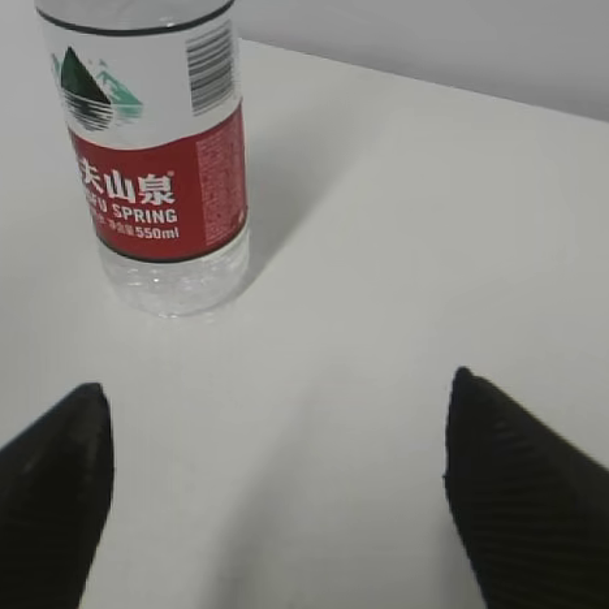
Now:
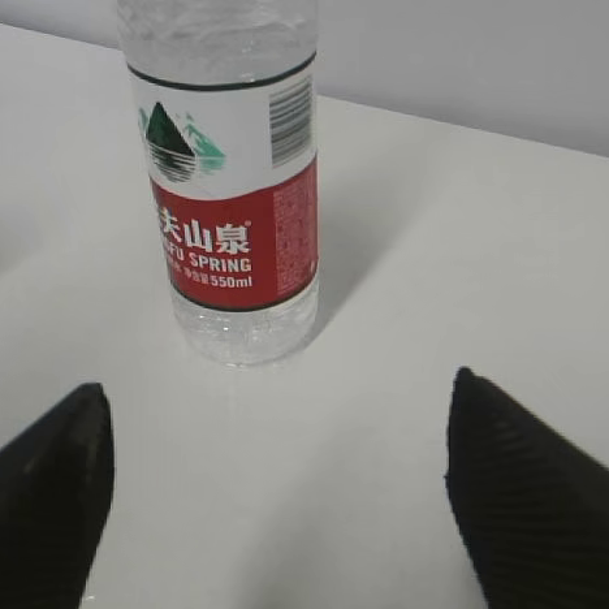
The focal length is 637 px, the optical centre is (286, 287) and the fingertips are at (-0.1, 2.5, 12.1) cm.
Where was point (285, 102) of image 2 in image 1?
[204, 48]
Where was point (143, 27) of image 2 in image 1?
out of view
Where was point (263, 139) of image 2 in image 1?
[182, 87]
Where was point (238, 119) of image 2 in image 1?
[155, 65]
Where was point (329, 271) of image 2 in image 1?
[260, 220]
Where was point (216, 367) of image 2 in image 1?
[148, 318]
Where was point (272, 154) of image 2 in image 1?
[192, 102]
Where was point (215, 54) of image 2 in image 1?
out of view
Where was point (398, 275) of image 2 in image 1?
[329, 223]
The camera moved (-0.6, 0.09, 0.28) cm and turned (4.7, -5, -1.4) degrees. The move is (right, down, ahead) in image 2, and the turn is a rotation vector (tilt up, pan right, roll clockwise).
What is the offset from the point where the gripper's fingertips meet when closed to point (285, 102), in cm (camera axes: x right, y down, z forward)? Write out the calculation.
Same point in image 1: (204, 48)
Lens distortion: small
Corrected for the turn = (204, 48) rotated by (-4.7, 5, 1.4) degrees = (267, 106)
Shift in x = 267 - 285 = -18 px
Pixels from centre = 267 - 286 = -19 px
Depth = (focal length × move right - pixels from centre × move ahead) / shift = (637 × (-0.6) - (-19) × 0.28) / (-18) = (-382.2 - (-5.32)) / (-18) = -376.88 / (-18) = 20.9 cm
Right of the camera = (x - centre x) × depth / focal length = (285 - 286) × 20.9 / 637 = 0.0 cm
Down from the camera = (y - centre y) × depth / focal length = (102 - 287) × 20.9 / 637 = -6.1 cm
From the fingertips = (right, down, depth) - fingertips = (0.0, -6.1, 20.9) - (-0.1, 2.5, 12.1) = (0.1, -8.6, 8.8) cm
Between the fingers? no
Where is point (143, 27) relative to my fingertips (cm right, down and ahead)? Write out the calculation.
Same point in image 1: out of view, so can't triangulate
Depth ≈ 19.8 cm
Right of the camera = (x - centre x) × depth / focal length = (143 - 286) × 19.8 / 637 = -4.4 cm
Down from the camera = (y - centre y) × depth / focal length = (27 - 287) × 19.8 / 637 = -8.1 cm
From the fingertips = (right, down, depth) - fingertips = (-4.4, -8.1, 19.8) - (-0.1, 2.5, 12.1) = (-4.3, -10.6, 7.7) cm
Between the fingers? no
